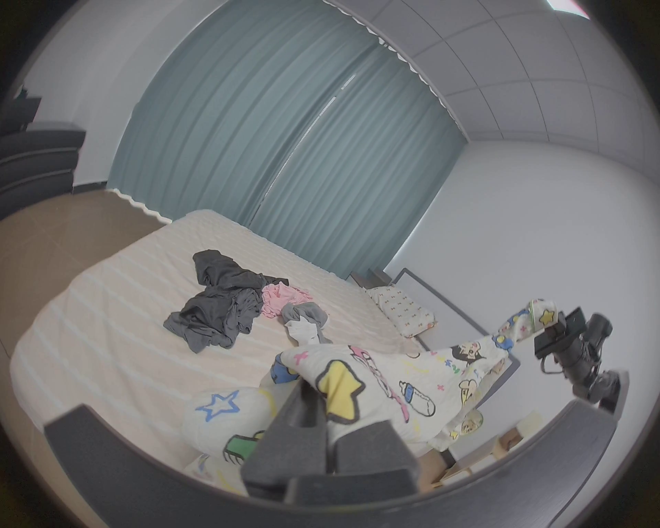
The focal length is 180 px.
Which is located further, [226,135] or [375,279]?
[375,279]

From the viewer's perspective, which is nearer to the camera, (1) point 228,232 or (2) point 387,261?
(1) point 228,232

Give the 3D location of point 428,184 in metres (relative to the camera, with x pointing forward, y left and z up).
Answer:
(1.899, -1.224, 0.978)

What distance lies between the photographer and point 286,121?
4.162 ft

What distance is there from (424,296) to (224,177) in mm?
2151

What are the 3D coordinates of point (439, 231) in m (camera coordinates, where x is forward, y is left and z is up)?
(1.773, -1.228, 0.359)

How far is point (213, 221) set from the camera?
3.399ft

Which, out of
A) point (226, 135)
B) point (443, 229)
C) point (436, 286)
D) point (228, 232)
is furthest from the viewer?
point (443, 229)

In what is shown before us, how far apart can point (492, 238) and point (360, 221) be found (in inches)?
51.46

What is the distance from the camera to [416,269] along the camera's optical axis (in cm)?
182.9

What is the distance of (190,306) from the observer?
1.207 feet

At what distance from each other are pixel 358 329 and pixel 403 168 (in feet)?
5.694

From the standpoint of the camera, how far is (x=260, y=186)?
1442 mm

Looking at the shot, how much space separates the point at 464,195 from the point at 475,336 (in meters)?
1.506

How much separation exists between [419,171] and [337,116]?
1.109 metres

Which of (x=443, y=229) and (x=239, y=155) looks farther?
(x=443, y=229)

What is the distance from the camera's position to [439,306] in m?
1.421

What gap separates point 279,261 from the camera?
3.829ft

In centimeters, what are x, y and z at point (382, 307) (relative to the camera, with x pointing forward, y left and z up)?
(156.3, -48.6, -39.9)

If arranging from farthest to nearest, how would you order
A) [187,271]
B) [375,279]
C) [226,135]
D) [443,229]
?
[375,279], [443,229], [226,135], [187,271]

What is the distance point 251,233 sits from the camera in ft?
4.253

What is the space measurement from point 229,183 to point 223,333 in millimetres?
1420

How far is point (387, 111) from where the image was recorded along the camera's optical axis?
4.679 feet
